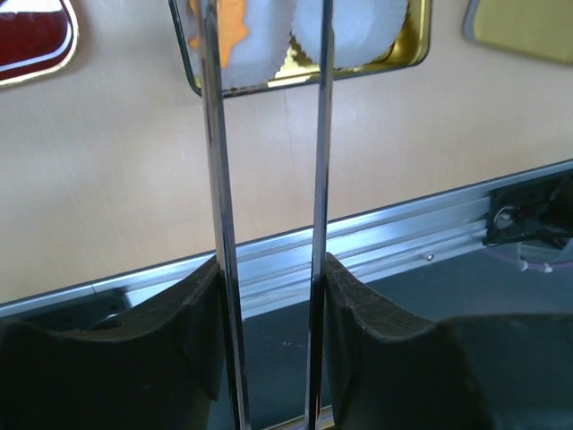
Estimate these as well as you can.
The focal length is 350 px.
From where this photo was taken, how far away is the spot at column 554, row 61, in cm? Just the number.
34.0
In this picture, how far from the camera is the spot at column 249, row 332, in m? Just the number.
0.388
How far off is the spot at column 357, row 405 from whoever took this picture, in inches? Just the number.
2.7
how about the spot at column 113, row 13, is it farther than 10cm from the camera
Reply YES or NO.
YES
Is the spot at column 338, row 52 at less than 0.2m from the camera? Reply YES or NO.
NO
